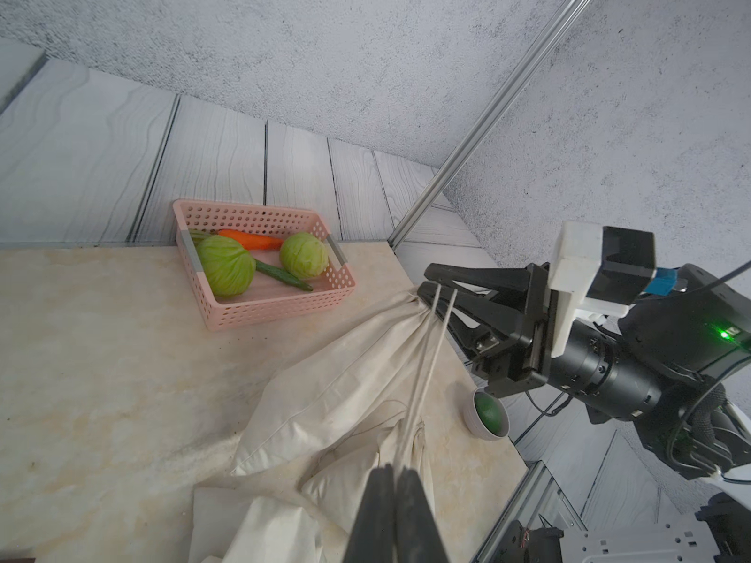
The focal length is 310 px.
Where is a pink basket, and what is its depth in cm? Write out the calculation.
Position in the image: (271, 300)
Endpoints: (255, 205), (276, 318)
Span in the image = sqrt((276 - 255)**2 + (318 - 205)**2) = 115 px
Physical span ~ 20.2 cm
Depth = focal length * physical span / span in the image = 310 * 20.2 / 115 = 54.5 cm
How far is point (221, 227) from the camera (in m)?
0.573
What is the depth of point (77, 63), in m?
0.472
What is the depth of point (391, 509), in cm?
7.3
